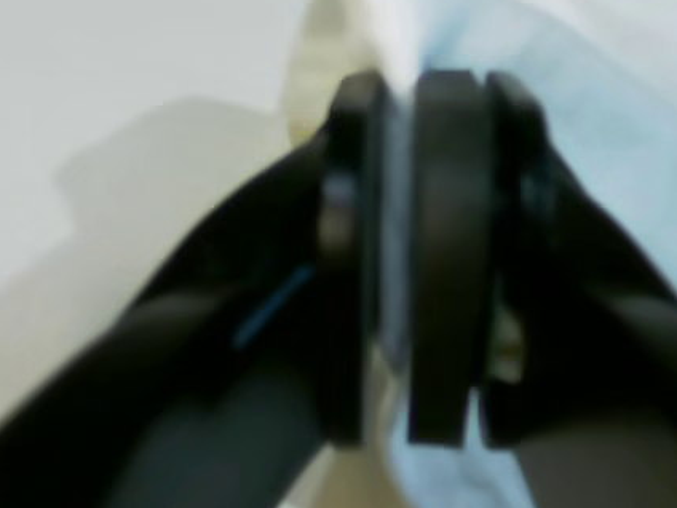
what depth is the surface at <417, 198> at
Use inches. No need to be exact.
4
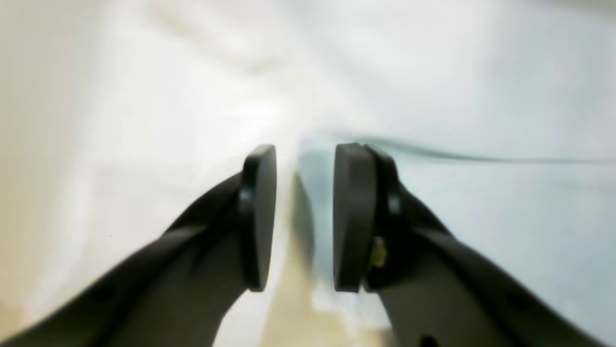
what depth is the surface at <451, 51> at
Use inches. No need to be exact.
6
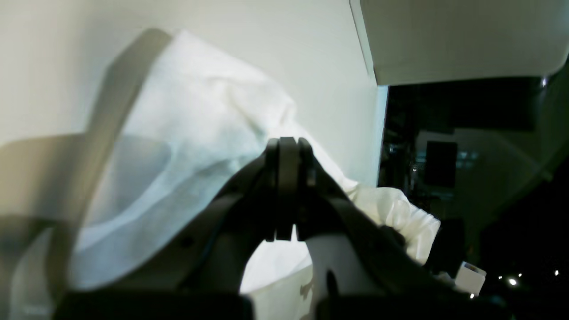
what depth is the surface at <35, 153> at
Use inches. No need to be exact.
4
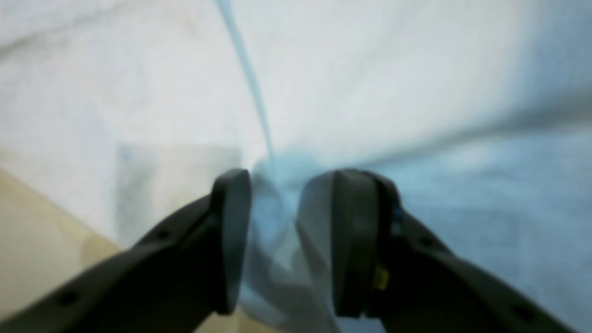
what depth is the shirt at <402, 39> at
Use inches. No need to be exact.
5
